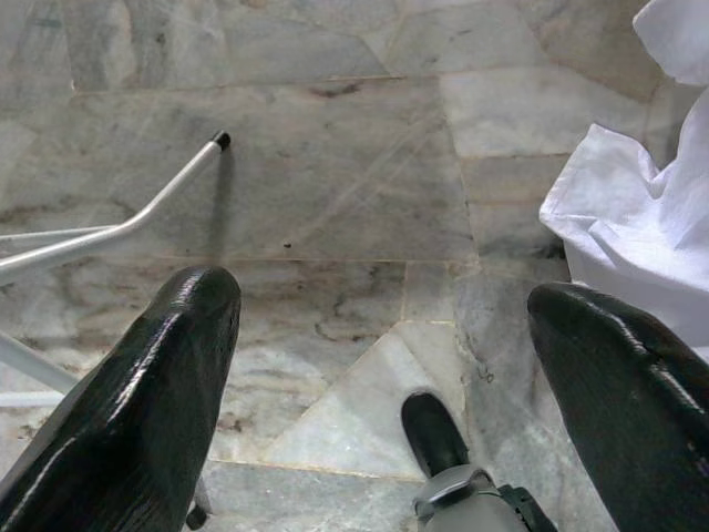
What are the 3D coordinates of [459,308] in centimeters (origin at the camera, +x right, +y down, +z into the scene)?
(14.8, 6.2, 64.2)

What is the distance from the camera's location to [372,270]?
26.38 inches

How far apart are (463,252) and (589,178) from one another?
0.205 meters

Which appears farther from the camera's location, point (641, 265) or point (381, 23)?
point (381, 23)

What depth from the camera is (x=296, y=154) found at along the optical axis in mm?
721

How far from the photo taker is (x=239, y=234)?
0.711 meters

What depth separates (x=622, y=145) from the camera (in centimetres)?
62.9

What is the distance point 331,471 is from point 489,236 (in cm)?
40.5

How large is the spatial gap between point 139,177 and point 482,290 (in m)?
0.597

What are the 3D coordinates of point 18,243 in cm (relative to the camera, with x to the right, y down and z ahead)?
(-53.6, -3.6, 70.2)

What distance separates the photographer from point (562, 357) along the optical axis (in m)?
0.086

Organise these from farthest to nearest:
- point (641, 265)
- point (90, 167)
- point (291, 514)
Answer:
point (90, 167), point (291, 514), point (641, 265)

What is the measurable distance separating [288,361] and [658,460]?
0.629 meters

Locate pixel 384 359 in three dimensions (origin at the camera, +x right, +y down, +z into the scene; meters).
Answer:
(0.041, 0.136, 0.644)

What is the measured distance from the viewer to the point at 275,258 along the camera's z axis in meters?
0.695

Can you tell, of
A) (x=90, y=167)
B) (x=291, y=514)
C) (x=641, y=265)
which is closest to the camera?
(x=641, y=265)

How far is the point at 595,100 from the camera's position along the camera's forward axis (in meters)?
0.660

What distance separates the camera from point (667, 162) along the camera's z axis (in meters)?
0.620

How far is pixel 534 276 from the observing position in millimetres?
632

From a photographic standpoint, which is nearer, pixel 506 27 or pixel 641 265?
pixel 641 265

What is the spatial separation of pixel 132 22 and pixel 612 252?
89.6 centimetres

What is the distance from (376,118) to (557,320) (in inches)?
26.41

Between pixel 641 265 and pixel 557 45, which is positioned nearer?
pixel 641 265
